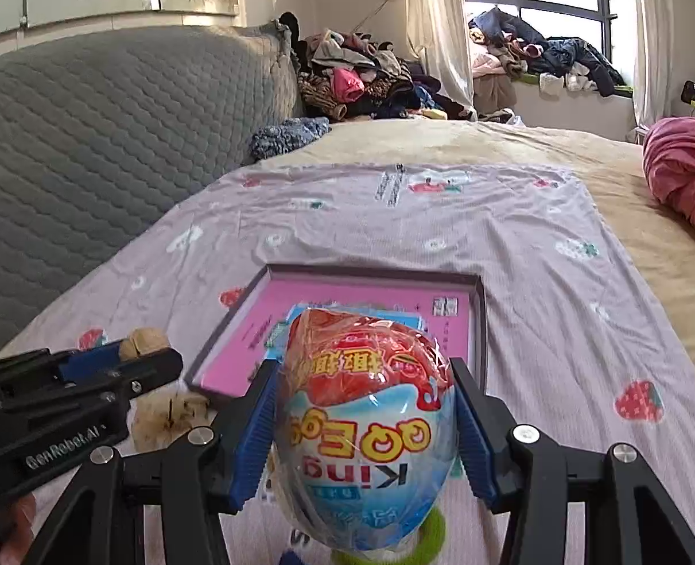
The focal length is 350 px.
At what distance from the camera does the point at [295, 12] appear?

1.894 metres from the camera.

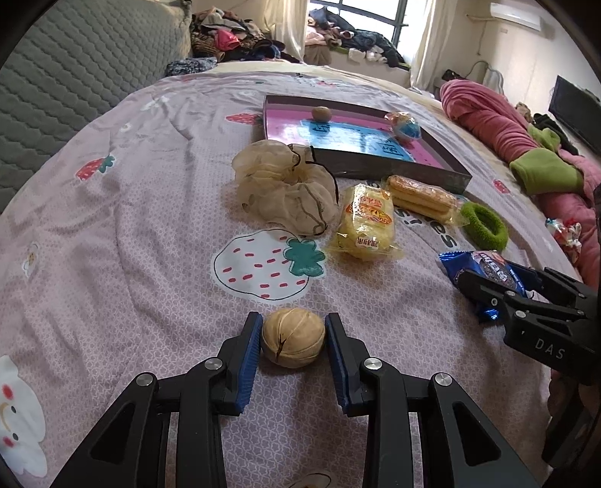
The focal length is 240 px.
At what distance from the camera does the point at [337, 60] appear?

2.086 metres from the camera.

